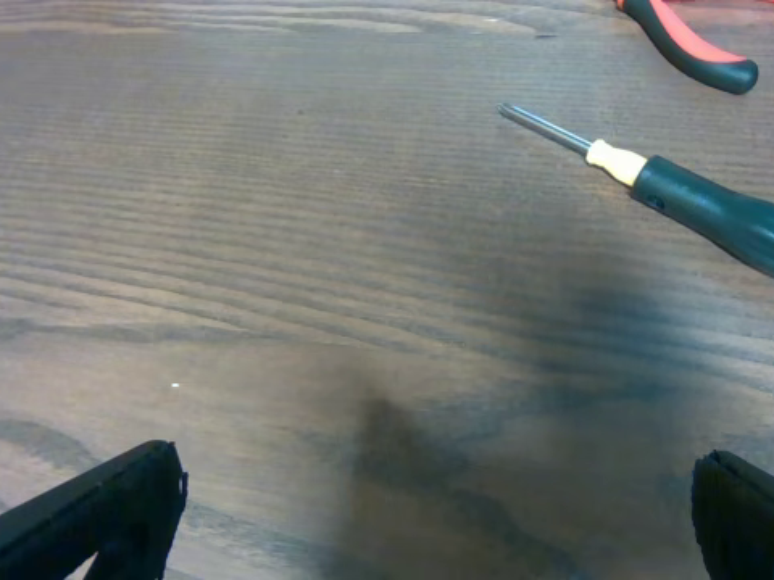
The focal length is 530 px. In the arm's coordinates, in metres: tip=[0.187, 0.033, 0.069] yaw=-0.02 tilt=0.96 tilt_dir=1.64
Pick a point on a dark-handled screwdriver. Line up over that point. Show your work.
Dark-handled screwdriver: pixel (765, 232)
Where the gripper would land: (470, 519)
Error right in the image: about 0.105 m
Error up in the image: about 0.089 m
Image right, in the arm's axes = (cos(yaw), sin(yaw)) = (cos(-0.02), sin(-0.02)) = (1.000, -0.020)
Image up, in the arm's axes = (-sin(yaw), cos(yaw)) = (0.020, 1.000)
Move = error right * image right + error up * image up = 0.105 * (1.000, -0.020) + 0.089 * (0.020, 1.000) = (0.107, 0.087) m
New position = tip + move = (0.187, 0.033) + (0.107, 0.087) = (0.294, 0.120) m
Distance to move = sqrt(0.107^2 + 0.087^2) = 0.138 m
Lined up before the move (within 0.02 m)? 0.138 >= 0.02, so no
